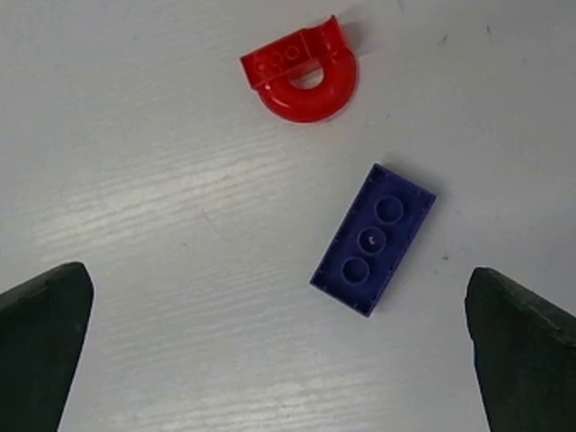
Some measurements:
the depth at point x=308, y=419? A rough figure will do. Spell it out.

thirty-three centimetres

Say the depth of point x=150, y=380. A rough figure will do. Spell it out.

thirty-five centimetres

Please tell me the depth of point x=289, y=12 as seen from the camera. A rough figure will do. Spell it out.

thirty-two centimetres

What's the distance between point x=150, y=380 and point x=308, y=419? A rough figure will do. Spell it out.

eight centimetres

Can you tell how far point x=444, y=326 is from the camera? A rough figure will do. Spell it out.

thirty-one centimetres

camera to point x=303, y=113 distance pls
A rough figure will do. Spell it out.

thirty-one centimetres

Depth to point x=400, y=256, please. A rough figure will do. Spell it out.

thirty centimetres

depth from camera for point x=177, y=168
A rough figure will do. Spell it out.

thirty-four centimetres

